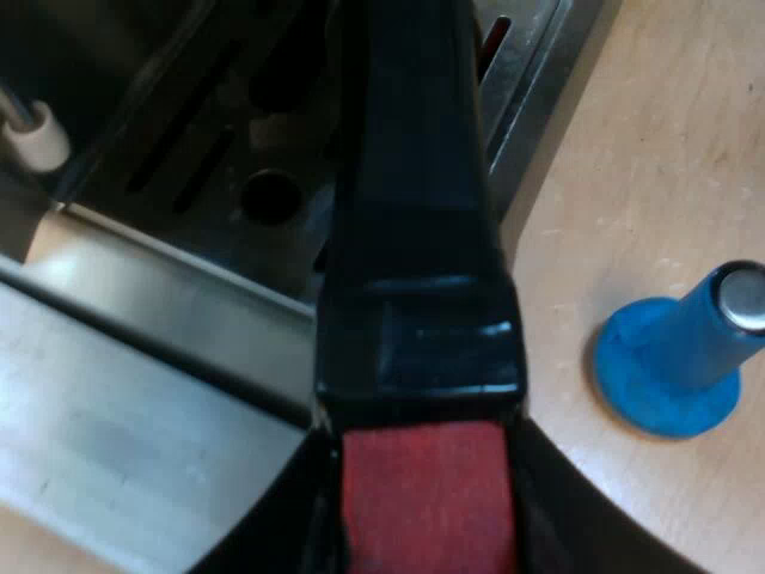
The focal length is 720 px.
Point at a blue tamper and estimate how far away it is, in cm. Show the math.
Pixel: (681, 359)
Edges: (668, 297), (720, 422)
Apparent size = sqrt((720 - 668)^2 + (422 - 297)^2) = 135 px
Real size: about 4.6 cm
Depth = focal length * real size / apparent size = 720 * 4.6 / 135 = 24.5 cm
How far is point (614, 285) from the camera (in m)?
0.280
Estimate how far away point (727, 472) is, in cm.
25.3
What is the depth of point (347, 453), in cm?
8.8
